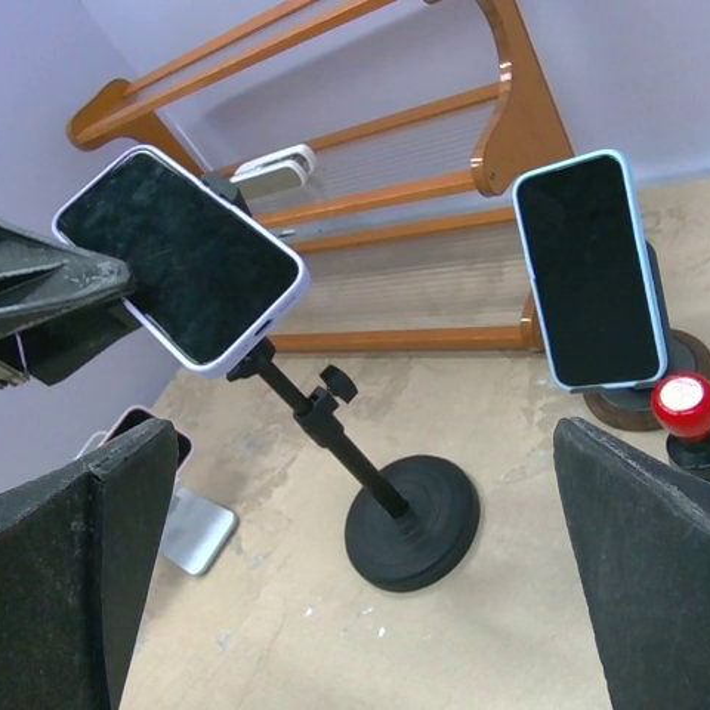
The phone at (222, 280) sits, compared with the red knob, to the left in the photo.
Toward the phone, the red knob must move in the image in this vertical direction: up.
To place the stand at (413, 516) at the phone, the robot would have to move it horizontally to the left in the image.
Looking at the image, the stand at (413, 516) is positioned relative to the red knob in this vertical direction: down.
